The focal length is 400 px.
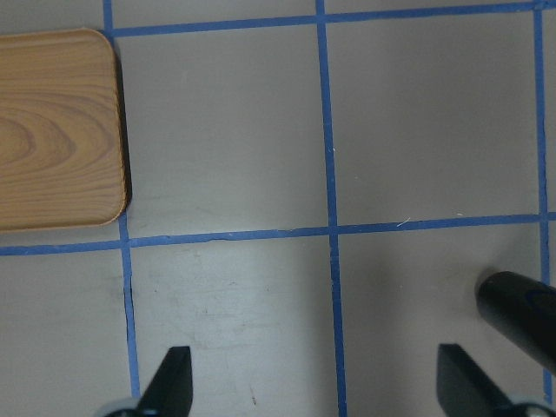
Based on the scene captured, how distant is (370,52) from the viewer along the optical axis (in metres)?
0.453

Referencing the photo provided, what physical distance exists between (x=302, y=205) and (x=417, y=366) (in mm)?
231

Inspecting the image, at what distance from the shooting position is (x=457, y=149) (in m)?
0.457

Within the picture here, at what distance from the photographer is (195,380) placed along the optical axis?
471 mm

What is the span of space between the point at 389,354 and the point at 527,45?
38.5cm

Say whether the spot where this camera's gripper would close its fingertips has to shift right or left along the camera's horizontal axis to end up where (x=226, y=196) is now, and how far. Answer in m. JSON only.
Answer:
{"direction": "left", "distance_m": 0.076}

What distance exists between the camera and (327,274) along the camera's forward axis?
0.464 meters

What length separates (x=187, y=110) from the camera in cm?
45.8

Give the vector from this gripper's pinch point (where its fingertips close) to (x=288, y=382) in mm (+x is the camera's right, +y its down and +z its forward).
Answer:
(-4, 146, 310)

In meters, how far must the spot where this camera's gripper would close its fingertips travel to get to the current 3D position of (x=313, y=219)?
0.306

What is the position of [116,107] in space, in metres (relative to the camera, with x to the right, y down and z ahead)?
(-0.185, -0.113, 0.451)

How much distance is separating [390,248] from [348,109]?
166mm

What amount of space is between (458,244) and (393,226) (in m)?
0.077

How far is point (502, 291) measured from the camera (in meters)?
0.411

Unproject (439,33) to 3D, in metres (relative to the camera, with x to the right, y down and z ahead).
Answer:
(0.177, -0.196, 0.452)

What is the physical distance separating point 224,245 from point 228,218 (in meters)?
0.032

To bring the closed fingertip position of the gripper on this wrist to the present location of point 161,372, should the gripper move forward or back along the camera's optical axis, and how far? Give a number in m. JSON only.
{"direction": "back", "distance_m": 0.035}

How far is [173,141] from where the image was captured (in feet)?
1.509

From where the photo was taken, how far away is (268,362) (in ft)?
1.540

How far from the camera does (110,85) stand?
45.4 cm

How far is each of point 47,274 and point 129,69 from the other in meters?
0.256

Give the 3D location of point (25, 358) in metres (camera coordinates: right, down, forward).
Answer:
(-0.303, 0.178, 0.472)
